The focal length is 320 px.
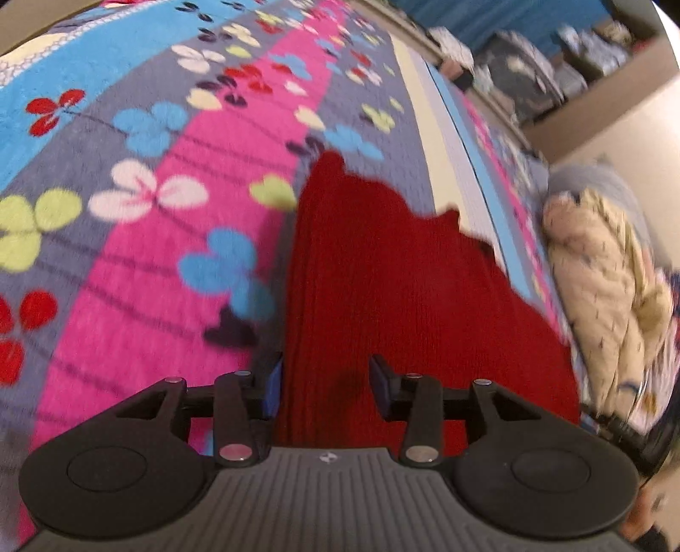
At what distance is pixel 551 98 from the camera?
151.6 cm

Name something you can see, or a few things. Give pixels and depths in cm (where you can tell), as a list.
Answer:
- red ribbed knit garment [382, 297]
- bed [127, 297]: 15.5 cm

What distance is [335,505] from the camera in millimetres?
46

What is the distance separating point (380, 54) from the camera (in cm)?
73.1

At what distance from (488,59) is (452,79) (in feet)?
1.777

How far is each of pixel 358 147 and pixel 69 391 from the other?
39.1 cm

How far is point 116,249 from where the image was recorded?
161 mm

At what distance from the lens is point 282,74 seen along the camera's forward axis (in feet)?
1.210

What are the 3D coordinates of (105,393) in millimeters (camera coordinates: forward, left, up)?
(127, 117, -57)

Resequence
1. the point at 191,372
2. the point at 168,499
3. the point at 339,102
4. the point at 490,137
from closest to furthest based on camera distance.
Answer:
the point at 168,499 < the point at 191,372 < the point at 339,102 < the point at 490,137

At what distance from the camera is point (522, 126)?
72.61 inches

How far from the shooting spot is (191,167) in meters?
0.219

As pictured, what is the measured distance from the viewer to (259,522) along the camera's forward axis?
41mm

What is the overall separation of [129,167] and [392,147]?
1.218 ft

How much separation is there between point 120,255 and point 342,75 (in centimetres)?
50.2

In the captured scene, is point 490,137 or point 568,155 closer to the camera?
point 490,137

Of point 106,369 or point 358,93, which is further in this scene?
point 358,93

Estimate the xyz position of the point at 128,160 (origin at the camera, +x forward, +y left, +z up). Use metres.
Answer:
(0.186, 0.150, 0.091)
